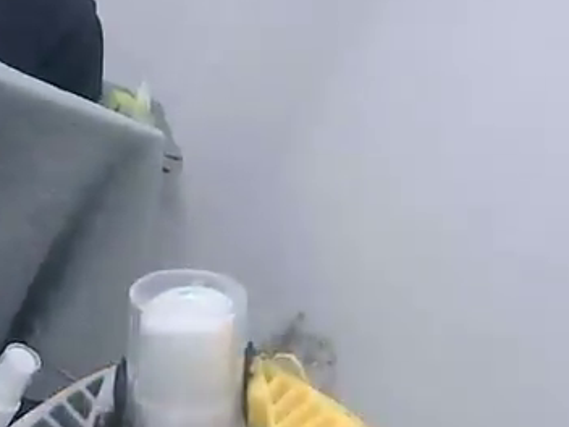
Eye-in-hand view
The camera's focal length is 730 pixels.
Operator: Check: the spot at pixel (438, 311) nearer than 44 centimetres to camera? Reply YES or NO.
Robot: NO
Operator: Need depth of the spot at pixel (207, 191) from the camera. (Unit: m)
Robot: That's 1.557 metres.
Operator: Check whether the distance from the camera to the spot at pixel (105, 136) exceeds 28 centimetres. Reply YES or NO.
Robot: YES
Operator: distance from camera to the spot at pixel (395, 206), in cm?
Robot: 117.4 centimetres from the camera.
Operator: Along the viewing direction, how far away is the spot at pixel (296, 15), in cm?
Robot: Roughly 146.7 centimetres.
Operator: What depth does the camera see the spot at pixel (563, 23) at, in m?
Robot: Looks like 1.019 metres.
